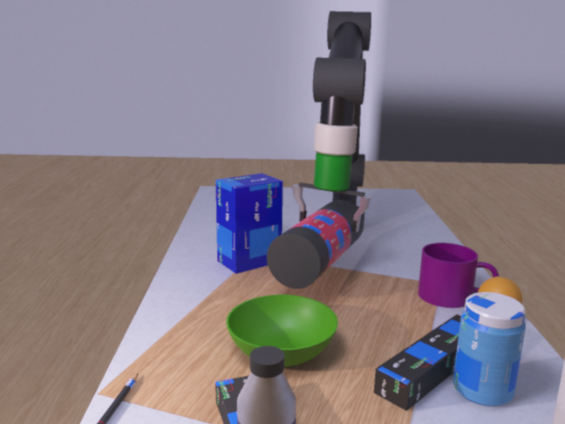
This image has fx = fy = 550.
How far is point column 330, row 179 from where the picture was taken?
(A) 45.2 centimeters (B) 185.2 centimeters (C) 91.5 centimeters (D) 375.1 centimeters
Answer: (C)
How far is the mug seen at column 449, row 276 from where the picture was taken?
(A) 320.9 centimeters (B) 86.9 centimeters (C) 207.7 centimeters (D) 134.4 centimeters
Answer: (B)
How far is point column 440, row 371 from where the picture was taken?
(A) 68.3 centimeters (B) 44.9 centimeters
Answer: (A)
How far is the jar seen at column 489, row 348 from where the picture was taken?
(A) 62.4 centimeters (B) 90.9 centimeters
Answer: (A)
